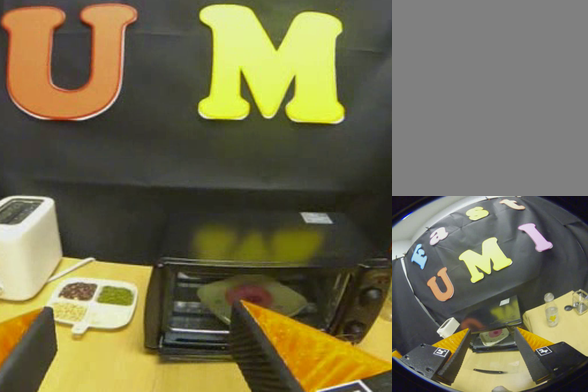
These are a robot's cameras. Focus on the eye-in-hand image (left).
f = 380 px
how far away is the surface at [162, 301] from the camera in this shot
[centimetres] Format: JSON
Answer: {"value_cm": 46.9}
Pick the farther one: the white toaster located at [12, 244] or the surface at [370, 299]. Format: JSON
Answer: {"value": "white toaster located at [12, 244]"}
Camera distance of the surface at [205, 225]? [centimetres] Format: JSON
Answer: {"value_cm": 56.1}
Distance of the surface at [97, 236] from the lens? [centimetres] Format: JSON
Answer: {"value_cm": 80.8}
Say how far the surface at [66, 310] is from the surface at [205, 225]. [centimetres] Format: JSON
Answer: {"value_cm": 28.0}
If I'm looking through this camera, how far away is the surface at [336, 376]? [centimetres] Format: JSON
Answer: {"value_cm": 9.2}
